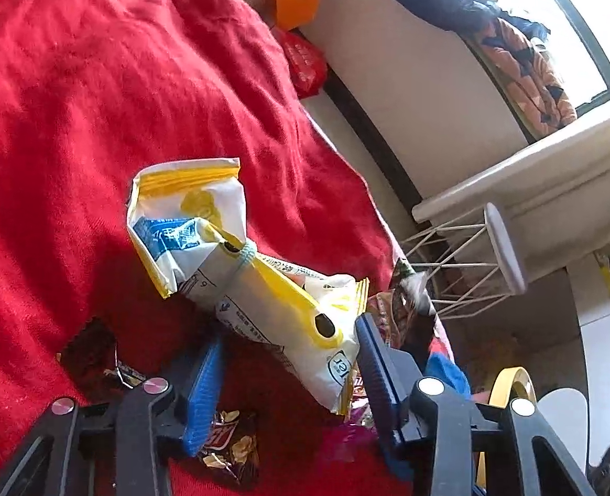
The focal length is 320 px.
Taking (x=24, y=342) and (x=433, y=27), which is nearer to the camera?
(x=24, y=342)

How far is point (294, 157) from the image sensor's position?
16.5 cm

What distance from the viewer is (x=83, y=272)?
7.8 centimetres

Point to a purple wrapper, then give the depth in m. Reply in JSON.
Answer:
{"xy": [341, 434], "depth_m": 0.106}

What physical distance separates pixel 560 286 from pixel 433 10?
1.199m

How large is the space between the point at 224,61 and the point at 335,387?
0.168 m

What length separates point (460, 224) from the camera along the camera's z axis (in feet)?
3.352

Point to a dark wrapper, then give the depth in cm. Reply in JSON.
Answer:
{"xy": [231, 444], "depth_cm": 9.2}

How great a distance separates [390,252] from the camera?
7.54 inches

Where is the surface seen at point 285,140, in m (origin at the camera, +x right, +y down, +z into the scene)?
(-0.009, -0.054, 0.156)

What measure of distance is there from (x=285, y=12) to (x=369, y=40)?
36.8cm

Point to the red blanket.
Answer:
[0,125]

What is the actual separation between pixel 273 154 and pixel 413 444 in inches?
5.19

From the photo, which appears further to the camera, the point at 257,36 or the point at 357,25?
the point at 357,25

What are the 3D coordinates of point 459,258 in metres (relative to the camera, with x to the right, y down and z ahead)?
(0.551, 0.036, 1.054)

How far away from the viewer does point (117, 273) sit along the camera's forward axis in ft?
0.285

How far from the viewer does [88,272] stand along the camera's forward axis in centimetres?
7.9

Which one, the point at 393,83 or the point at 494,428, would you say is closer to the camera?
the point at 494,428

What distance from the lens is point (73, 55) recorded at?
8.9 centimetres

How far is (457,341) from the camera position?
1.325m
